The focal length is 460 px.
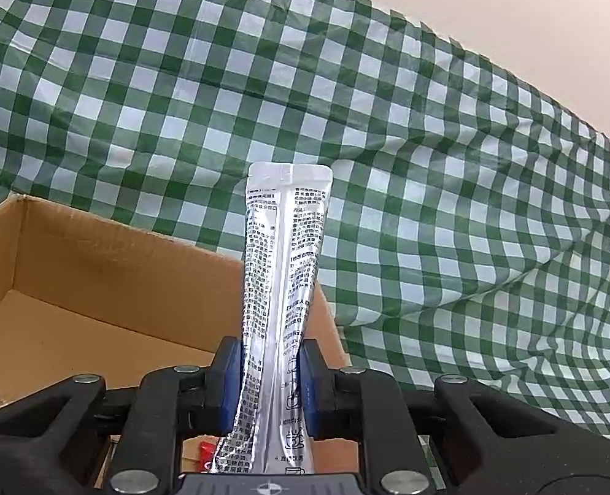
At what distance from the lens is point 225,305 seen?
405 millimetres

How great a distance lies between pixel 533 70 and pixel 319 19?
1.689 feet

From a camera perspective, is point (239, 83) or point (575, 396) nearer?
point (239, 83)

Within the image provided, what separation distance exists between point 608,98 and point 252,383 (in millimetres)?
1143

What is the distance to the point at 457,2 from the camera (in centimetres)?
76.0

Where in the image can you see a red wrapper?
(208, 456)

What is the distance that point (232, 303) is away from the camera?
0.405 metres

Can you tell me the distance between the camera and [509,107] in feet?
2.344

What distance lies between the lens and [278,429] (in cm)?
11.8

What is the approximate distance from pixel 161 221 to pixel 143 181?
0.060m

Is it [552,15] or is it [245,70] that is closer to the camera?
[245,70]

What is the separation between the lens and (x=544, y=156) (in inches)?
29.25

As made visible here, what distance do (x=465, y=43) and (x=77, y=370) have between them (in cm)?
84.0

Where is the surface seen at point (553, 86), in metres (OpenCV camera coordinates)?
(0.548, -0.347, 0.854)

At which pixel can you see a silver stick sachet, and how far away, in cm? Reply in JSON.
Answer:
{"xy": [285, 272], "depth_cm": 16.2}

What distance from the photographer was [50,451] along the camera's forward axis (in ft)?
0.193

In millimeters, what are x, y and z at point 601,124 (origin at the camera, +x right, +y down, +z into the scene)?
(719, -289, 911)

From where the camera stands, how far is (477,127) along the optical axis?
2.280 ft

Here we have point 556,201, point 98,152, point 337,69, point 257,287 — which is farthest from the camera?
point 556,201
